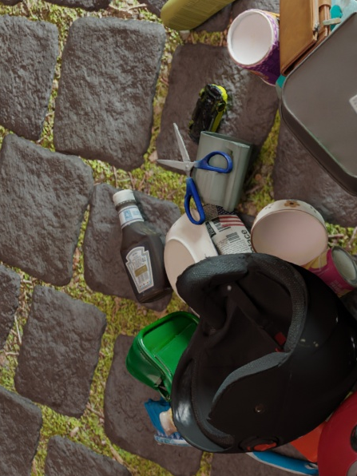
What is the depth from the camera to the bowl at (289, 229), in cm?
108.2
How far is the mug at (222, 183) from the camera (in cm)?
112.7
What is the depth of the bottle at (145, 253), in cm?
125.5
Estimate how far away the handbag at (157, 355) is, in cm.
116.6
